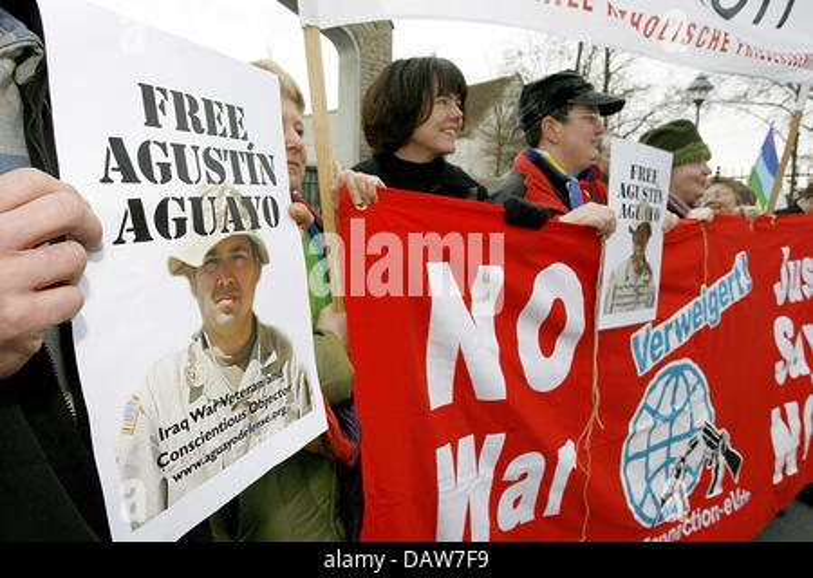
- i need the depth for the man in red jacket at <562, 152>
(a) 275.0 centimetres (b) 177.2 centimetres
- b
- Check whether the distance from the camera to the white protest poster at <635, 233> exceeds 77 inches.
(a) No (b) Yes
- a
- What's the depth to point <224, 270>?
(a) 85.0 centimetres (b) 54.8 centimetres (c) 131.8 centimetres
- a
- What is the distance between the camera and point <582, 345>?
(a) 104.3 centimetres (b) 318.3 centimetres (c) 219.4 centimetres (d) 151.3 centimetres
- d
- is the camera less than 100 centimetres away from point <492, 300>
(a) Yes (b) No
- b
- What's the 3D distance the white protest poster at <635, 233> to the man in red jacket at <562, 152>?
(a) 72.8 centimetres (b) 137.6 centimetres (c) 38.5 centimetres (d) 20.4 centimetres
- c
